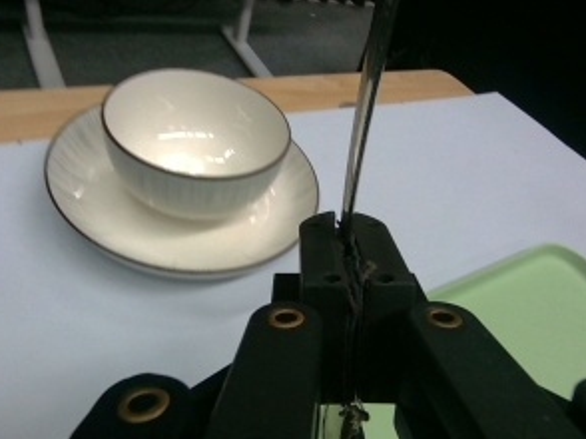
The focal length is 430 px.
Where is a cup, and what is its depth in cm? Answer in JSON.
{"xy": [198, 130], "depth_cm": 31.0}
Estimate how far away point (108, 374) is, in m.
0.224
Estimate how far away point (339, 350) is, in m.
0.083
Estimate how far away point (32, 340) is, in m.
0.225
